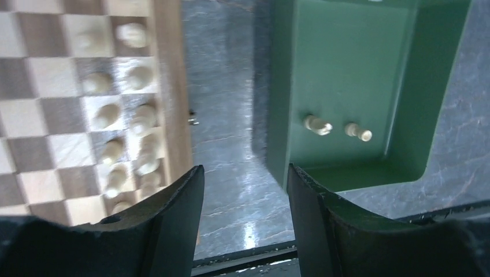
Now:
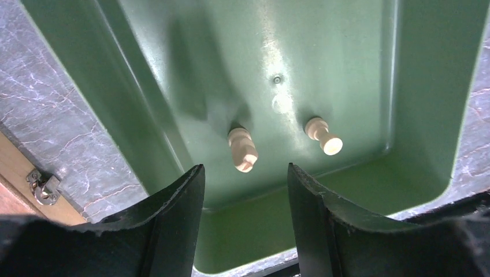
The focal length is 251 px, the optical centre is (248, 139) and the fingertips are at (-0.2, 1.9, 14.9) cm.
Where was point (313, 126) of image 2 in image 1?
[351, 126]
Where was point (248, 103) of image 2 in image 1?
[321, 103]
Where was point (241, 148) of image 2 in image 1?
[320, 120]
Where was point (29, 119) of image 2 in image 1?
[204, 70]
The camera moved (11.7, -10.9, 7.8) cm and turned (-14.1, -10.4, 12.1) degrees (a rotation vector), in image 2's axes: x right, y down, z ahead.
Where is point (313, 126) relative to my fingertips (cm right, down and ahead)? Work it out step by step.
Match in image 1: (351, 126)
Lens distortion: small
Without the rotation = (351, 126) rotated by (14.1, 10.4, -12.1) degrees = (404, 27)
Shift in y = 27 - 126 = -99 px
Pixels from centre = 27 - 139 = -112 px
Depth = (focal length · move down - pixels from centre · move ahead) / shift = (251 · (-10.9) - (-112) · 7.8) / (-99) = (-2735.9 - (-873.6)) / (-99) = -1862.3 / (-99) = 18.8 cm
Right of the camera = (x - centre x) · depth / focal length = (313 - 248) · 18.8 / 251 = 4.9 cm
Down from the camera = (y - centre y) · depth / focal length = (126 - 139) · 18.8 / 251 = -1.0 cm
From the fingertips = (right, down, depth) - fingertips = (4.9, -1.0, 18.8) - (-0.2, 1.9, 14.9) = (5.1, -2.9, 3.9) cm
Between the fingers? no
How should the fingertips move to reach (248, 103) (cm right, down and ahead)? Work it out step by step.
Match in image 1: (321, 103)
Lens distortion: small
Without the rotation = (321, 103) rotated by (14.1, 10.4, -12.1) degrees = (364, 8)
Shift in x = 364 - 248 = 116 px
Pixels from centre = 364 - 248 = 116 px
Depth = (focal length · move right - pixels from centre · move ahead) / shift = (251 · 11.7 - 116 · 7.8) / 116 = (2936.7 - 904.8) / 116 = 2031.9 / 116 = 17.5 cm
Right of the camera = (x - centre x) · depth / focal length = (248 - 248) · 17.5 / 251 = 0.0 cm
Down from the camera = (y - centre y) · depth / focal length = (103 - 139) · 17.5 / 251 = -2.5 cm
From the fingertips = (right, down, depth) - fingertips = (0.0, -2.5, 17.5) - (-0.2, 1.9, 14.9) = (0.2, -4.4, 2.6) cm
Between the fingers? no
